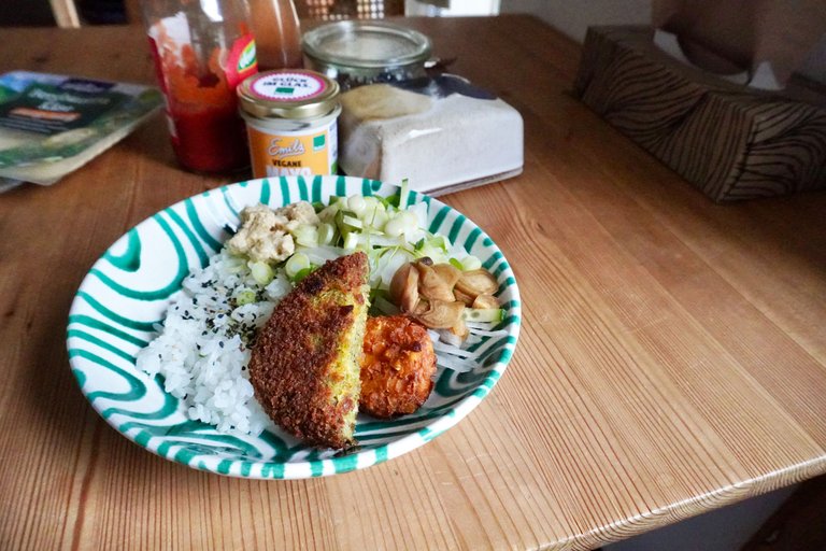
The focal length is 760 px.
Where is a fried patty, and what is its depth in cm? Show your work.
Position in the image: (314, 353)
Edge pixels: (299, 437), (338, 258)
Span in pixels = √((338 - 299)² + (437 - 258)²) = 183 px
True span ≈ 9.5 cm
Depth = focal length × true span / span in pixels = 760 × 9.5 / 183 = 39.5 cm
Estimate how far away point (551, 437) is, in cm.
41.5
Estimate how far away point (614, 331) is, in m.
0.48
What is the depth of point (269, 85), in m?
0.54
